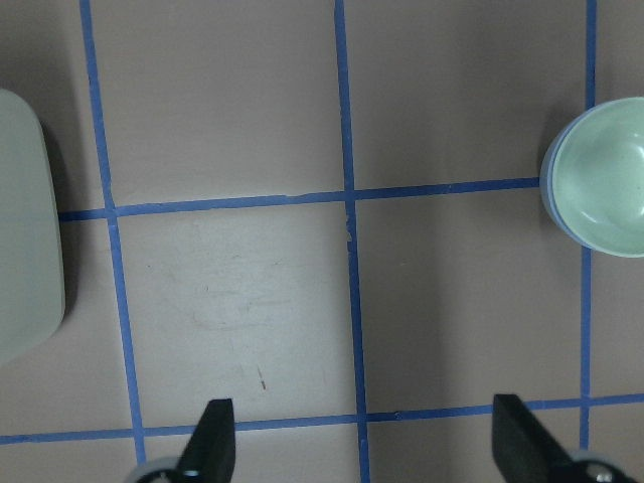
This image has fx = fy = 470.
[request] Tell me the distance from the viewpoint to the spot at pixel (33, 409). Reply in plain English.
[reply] The distance from the camera to the spot at pixel (33, 409) comes out to 498 mm.
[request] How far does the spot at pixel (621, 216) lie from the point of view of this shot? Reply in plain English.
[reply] The spot at pixel (621, 216) has a depth from the camera of 455 mm.
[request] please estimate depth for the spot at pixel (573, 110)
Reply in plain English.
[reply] The spot at pixel (573, 110) is at a depth of 459 mm.
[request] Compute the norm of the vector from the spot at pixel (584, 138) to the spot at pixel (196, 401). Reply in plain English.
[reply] The direct distance between the spot at pixel (584, 138) and the spot at pixel (196, 401) works out to 472 mm.
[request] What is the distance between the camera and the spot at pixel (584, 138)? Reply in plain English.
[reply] The spot at pixel (584, 138) sits 441 mm from the camera.
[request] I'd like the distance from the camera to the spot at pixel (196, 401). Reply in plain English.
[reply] The distance between the lens and the spot at pixel (196, 401) is 498 mm.
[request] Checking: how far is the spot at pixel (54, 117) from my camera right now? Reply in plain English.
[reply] The distance from the camera to the spot at pixel (54, 117) comes out to 453 mm.
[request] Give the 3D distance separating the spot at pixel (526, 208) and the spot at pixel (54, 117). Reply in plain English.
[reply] The vector from the spot at pixel (526, 208) to the spot at pixel (54, 117) has a length of 476 mm.
